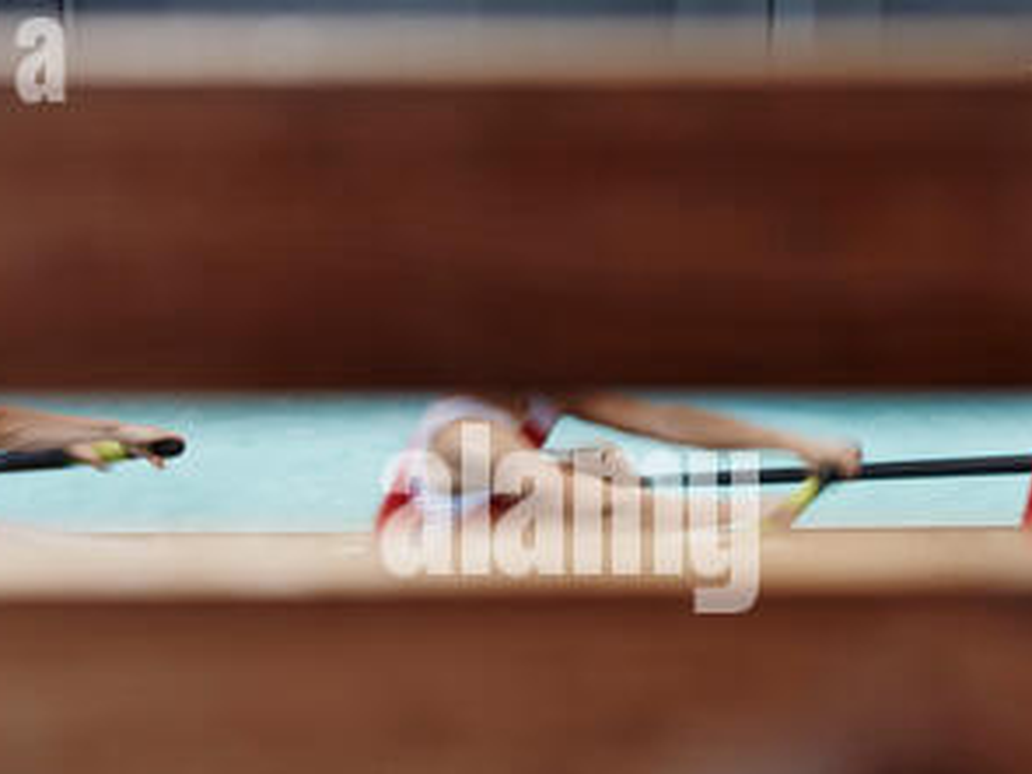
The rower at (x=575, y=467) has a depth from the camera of 176.4 in.
